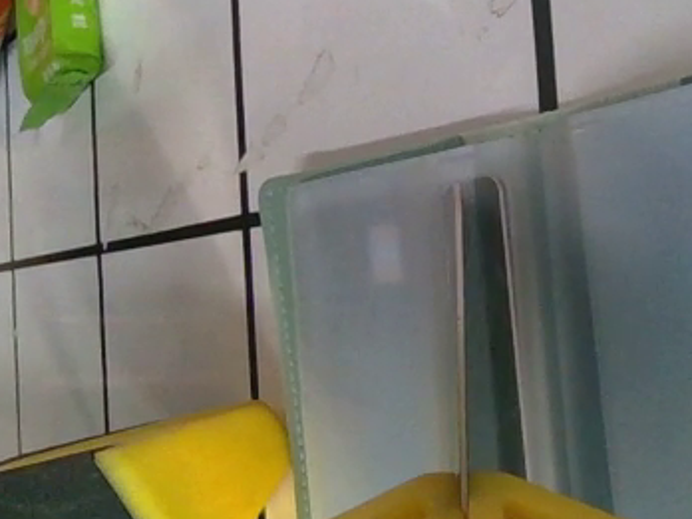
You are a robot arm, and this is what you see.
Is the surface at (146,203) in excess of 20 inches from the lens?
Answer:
Nope
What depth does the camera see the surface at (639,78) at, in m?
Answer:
Roughly 0.114 meters
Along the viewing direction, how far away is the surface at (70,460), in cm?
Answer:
Roughly 16.0 centimeters
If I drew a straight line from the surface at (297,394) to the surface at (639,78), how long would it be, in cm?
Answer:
Roughly 9.7 centimeters
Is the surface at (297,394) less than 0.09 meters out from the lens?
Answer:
Nope
